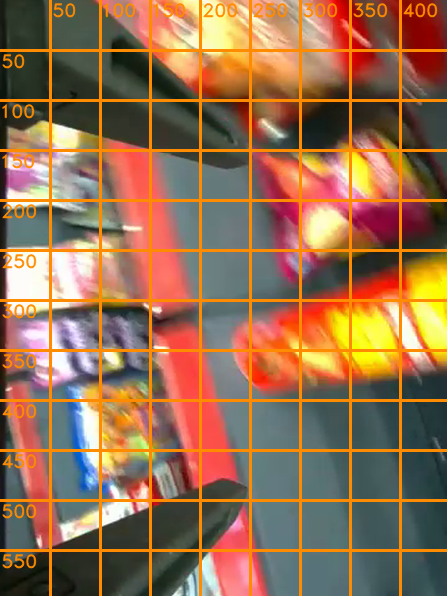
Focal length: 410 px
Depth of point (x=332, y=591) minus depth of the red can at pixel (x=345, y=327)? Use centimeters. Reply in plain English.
Relative to the camera, point (x=332, y=591) is deeper than the red can at pixel (x=345, y=327) by 7.3 centimetres.
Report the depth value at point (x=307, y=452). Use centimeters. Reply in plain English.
The camera sees point (x=307, y=452) at a depth of 41.8 centimetres.
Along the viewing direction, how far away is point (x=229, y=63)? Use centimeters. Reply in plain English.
Seen from the camera, point (x=229, y=63) lies at a depth of 41.8 centimetres.
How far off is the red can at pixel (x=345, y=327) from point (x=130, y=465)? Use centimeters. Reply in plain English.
From point (x=130, y=465) to the red can at pixel (x=345, y=327) it is 51.8 centimetres.
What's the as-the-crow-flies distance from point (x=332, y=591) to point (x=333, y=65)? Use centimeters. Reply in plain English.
Measured in 3D, the distance from point (x=332, y=591) to point (x=333, y=65) is 55.6 centimetres.
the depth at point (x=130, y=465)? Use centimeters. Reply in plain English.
Along the camera's viewing axis, point (x=130, y=465) is 68.2 centimetres out.
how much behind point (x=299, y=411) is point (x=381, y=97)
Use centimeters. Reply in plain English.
Taking point (x=299, y=411) as the reference, point (x=381, y=97) is farther away by 10.9 centimetres.
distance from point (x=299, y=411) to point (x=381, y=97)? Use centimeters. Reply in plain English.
The estimated distance from point (x=381, y=97) to point (x=299, y=411) is 42.3 centimetres.
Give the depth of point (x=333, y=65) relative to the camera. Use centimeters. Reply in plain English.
The distance between the lens and point (x=333, y=65) is 46.7 centimetres.
